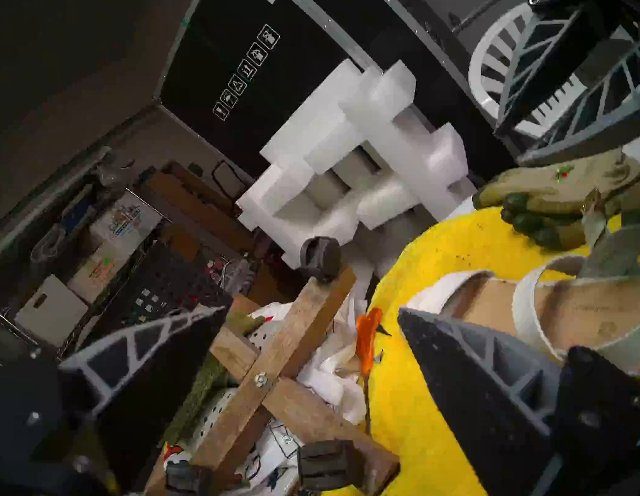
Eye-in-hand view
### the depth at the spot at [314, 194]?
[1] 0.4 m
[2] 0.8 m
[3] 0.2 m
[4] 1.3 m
[4]

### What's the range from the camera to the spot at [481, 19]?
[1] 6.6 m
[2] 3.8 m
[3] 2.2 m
[3]

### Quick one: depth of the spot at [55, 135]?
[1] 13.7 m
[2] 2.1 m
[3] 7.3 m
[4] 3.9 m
[2]

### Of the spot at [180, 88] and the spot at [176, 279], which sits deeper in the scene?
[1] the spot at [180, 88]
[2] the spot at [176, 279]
[1]

